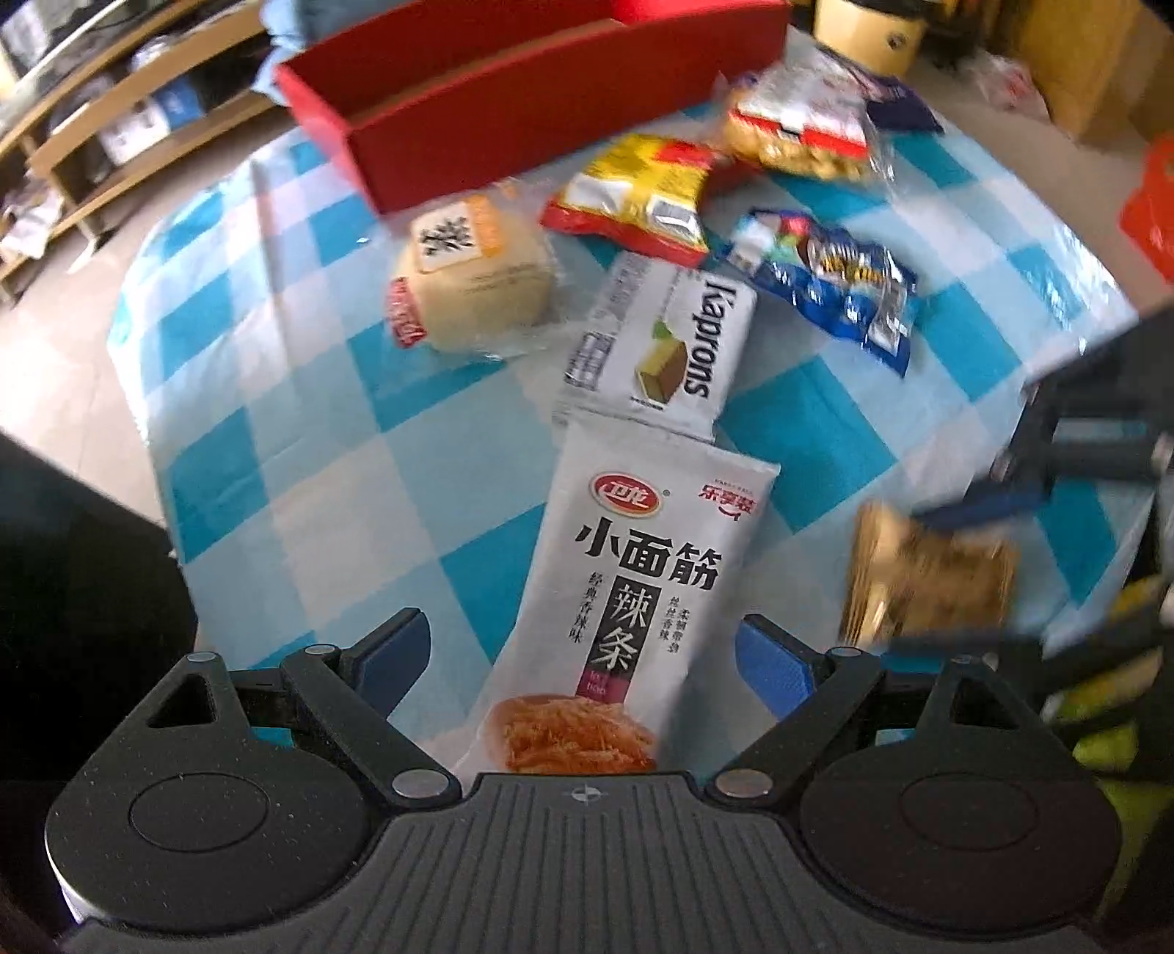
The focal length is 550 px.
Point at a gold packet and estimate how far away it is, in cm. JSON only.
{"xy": [910, 577], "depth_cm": 16.1}
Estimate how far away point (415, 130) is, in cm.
18.6
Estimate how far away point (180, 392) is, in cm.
21.3
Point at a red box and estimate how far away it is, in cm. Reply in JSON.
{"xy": [425, 100], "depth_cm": 17.6}
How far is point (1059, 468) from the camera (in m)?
0.117
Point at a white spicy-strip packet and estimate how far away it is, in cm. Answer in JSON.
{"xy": [650, 521], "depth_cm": 16.5}
